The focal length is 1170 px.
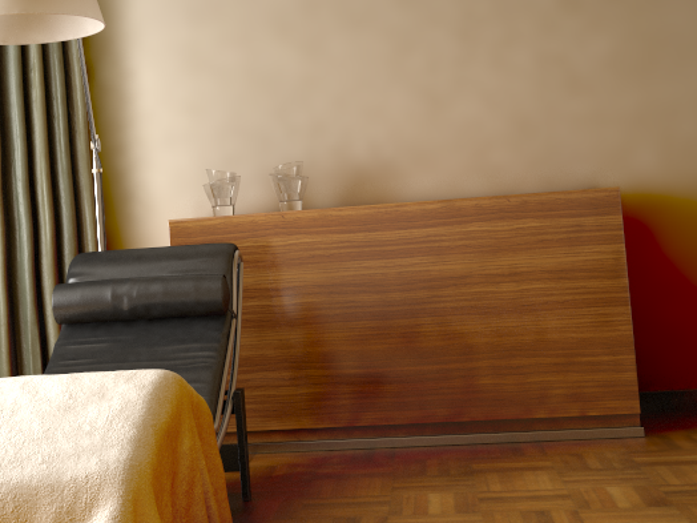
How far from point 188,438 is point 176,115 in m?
2.37

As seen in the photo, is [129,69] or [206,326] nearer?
[206,326]

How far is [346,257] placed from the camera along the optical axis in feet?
14.5

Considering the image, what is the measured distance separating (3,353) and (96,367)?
102 cm

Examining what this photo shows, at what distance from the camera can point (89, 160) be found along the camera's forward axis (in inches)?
185

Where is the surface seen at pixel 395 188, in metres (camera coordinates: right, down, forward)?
(0.19, -0.30, 4.84)

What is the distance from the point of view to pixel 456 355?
4.41 meters

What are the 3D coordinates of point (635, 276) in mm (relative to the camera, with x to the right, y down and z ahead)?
(1127, 51, 4799)

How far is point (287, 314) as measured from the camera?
14.6ft

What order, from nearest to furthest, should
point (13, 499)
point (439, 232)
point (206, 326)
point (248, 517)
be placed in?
point (13, 499) → point (248, 517) → point (206, 326) → point (439, 232)

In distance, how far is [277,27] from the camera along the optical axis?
4850 mm

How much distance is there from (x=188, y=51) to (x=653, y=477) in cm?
248

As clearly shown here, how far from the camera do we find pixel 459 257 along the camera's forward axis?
4.40m

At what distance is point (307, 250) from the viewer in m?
4.43

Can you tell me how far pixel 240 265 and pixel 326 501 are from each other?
865 millimetres

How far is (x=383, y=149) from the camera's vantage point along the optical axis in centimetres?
484

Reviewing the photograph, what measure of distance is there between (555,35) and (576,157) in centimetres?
50

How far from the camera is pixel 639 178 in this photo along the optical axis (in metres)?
4.78

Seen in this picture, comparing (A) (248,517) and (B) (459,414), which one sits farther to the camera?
(B) (459,414)

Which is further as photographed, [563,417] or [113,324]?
[563,417]

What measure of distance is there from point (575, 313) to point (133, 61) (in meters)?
2.07

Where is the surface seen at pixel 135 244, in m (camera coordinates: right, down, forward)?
(-0.90, -0.07, 4.92)

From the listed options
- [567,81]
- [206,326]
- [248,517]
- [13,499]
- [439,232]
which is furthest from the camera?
[567,81]
